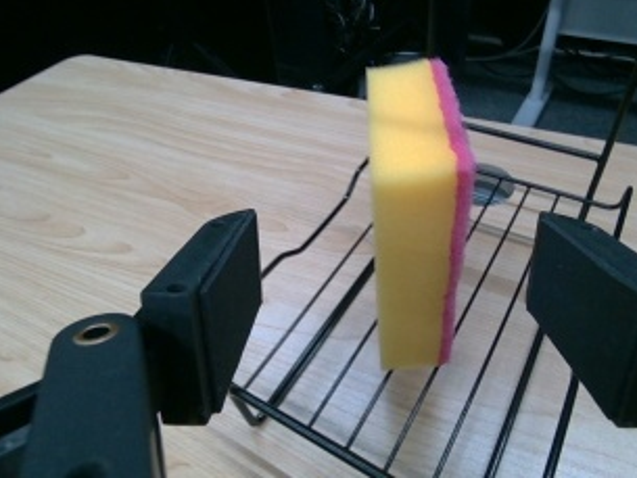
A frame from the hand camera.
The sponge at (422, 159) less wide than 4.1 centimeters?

Yes

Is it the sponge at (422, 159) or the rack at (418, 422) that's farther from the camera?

The rack

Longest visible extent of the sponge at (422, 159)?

About 12.2 centimeters

